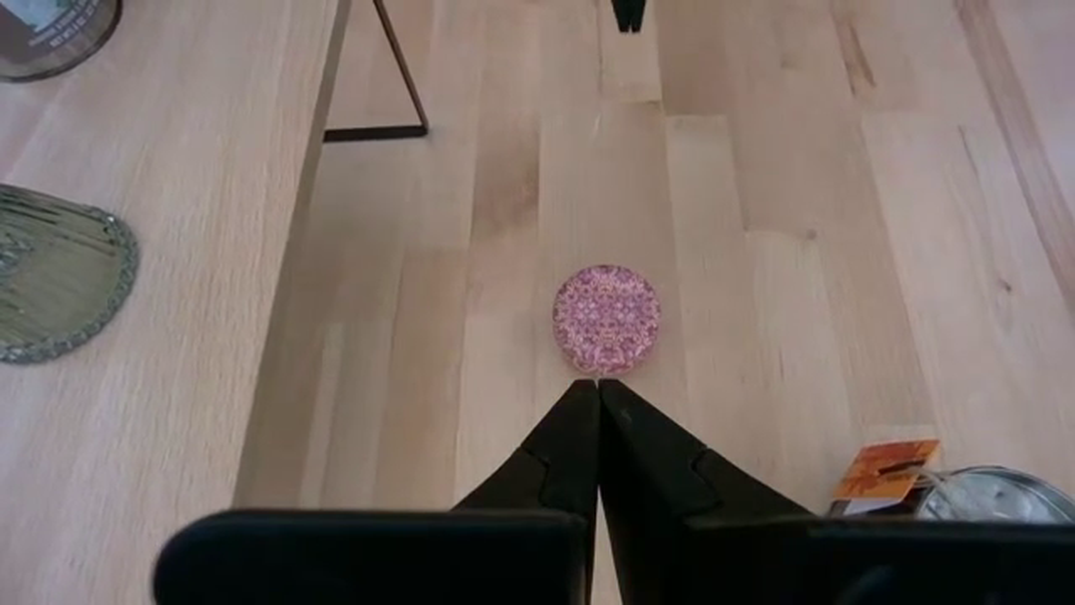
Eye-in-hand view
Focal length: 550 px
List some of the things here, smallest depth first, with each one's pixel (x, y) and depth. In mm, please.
- orange tea packet: [880, 476]; 250 mm
- pink patterned round coaster: [605, 318]; 314 mm

